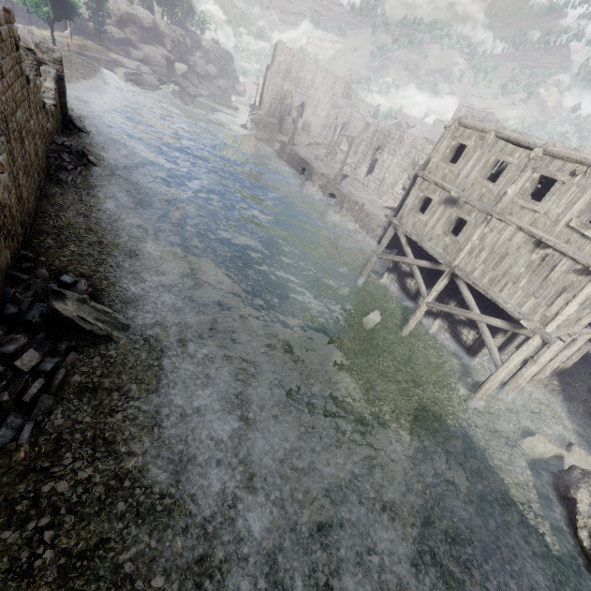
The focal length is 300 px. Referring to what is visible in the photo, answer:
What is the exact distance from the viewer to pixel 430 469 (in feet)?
34.8

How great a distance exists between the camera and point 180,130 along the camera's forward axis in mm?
38569

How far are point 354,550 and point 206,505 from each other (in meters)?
4.08

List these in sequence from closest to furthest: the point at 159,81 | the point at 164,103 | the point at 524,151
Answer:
the point at 524,151 < the point at 164,103 < the point at 159,81

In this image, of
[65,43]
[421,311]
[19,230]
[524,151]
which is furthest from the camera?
[65,43]

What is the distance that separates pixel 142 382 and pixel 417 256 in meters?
16.7

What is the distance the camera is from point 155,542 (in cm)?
641

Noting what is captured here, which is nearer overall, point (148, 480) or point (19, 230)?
point (148, 480)

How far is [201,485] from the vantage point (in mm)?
7713

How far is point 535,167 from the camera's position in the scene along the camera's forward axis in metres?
12.0

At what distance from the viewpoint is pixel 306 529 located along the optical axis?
7917 mm

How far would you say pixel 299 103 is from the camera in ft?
221

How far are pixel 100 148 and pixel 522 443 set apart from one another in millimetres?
32261

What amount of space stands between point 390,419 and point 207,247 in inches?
532

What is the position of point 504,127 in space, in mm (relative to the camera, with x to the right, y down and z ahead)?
(9078, -7297, 13061)

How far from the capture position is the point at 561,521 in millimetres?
10044

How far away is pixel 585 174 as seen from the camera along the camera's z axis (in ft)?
35.0

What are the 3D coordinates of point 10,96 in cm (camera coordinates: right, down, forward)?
(-987, -692, 1033)

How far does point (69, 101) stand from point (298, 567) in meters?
41.4

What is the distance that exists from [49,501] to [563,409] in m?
20.1

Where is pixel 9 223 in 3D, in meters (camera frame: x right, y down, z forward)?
(-9.16, -2.32, 9.56)

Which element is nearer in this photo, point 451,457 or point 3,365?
point 3,365
